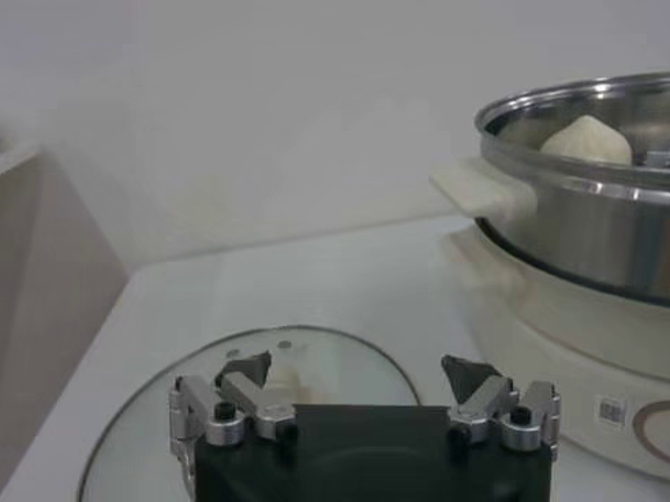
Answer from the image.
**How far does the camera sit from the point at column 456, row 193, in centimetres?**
29.4 cm.

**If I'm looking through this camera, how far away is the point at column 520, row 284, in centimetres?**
30.4 cm.

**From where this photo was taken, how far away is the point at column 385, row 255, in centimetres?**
61.6 cm.

